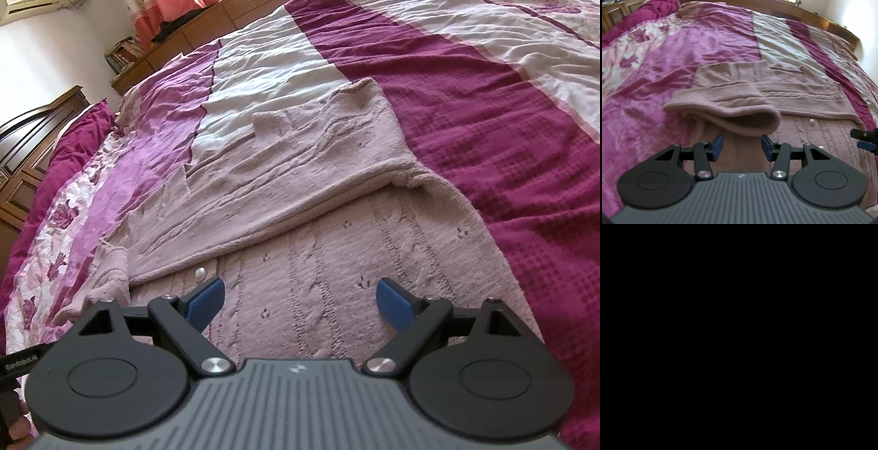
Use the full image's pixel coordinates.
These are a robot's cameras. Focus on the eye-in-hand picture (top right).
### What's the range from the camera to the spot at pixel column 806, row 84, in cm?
33.1 cm

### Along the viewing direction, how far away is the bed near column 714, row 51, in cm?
40.8 cm

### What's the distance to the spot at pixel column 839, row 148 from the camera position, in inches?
8.3 in

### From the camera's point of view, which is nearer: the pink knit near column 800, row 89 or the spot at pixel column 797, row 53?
the pink knit near column 800, row 89

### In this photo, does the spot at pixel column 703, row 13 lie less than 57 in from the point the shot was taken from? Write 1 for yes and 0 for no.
1

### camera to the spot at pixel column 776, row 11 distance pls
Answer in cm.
176.0 cm

